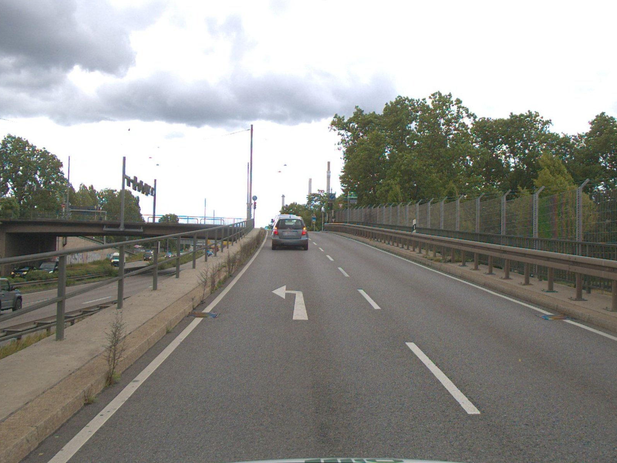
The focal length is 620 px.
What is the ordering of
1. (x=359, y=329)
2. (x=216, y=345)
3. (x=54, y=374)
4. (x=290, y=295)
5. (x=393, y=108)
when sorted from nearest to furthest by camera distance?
1. (x=54, y=374)
2. (x=216, y=345)
3. (x=359, y=329)
4. (x=290, y=295)
5. (x=393, y=108)

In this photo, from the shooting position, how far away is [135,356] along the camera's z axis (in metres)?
6.81

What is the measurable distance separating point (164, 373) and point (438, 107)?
184 ft

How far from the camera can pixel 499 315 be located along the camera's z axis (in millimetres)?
10649

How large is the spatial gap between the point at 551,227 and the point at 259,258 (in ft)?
35.9

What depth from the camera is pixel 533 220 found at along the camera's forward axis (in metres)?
18.4

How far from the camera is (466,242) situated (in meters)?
19.2

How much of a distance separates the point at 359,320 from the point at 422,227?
20.5 m

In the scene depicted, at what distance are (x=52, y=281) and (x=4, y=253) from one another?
3104cm

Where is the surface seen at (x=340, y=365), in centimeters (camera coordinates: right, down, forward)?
(36, 141, 690)

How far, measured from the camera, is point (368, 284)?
1560cm

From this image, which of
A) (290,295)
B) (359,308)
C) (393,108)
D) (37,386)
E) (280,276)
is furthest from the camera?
(393,108)

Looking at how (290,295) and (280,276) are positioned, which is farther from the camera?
(280,276)

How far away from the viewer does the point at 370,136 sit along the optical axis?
59470 mm

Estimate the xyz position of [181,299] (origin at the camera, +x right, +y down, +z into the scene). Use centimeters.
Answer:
(-227, 117, 1123)

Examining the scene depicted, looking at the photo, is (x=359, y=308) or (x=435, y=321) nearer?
(x=435, y=321)

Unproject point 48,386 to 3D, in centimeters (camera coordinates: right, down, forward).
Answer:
(-226, 128, 548)

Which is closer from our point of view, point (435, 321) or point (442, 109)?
point (435, 321)

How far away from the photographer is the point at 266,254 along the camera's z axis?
87.8 feet

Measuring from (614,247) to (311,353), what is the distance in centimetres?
732

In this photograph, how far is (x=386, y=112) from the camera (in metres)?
64.2

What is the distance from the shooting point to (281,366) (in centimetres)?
681

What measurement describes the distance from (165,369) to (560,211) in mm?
14621
